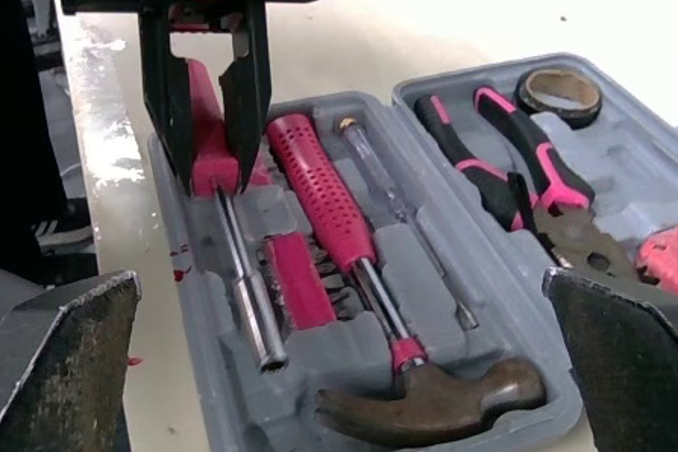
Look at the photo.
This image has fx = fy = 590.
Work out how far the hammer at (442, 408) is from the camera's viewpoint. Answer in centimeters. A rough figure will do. 19
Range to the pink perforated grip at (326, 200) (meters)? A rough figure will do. 0.25
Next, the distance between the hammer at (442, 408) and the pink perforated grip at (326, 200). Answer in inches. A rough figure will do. 4
